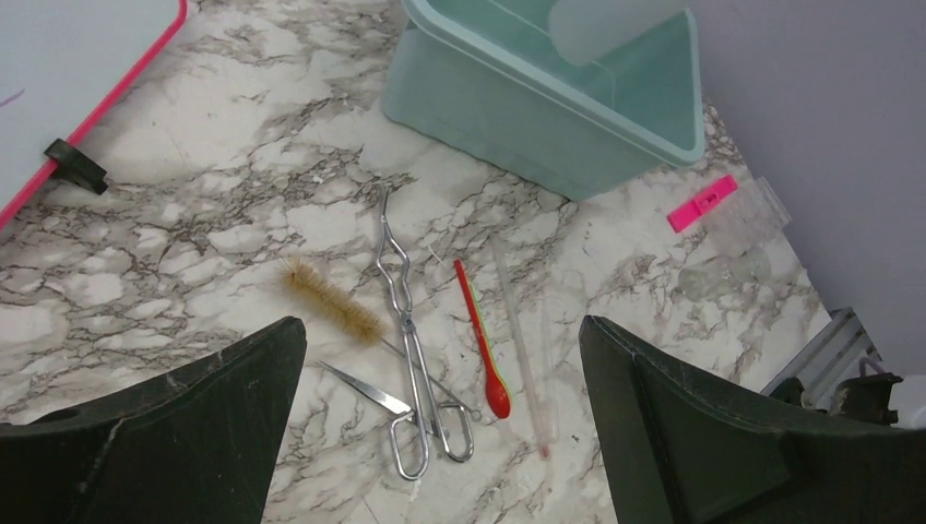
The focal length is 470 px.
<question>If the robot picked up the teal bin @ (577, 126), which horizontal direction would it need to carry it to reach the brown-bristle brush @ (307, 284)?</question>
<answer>left</answer>
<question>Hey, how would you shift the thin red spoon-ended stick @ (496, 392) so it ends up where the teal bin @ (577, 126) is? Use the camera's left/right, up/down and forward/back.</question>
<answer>right 6.8cm, up 22.9cm, back 0.8cm</answer>
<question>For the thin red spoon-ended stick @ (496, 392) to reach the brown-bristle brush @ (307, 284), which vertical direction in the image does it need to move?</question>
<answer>up</answer>
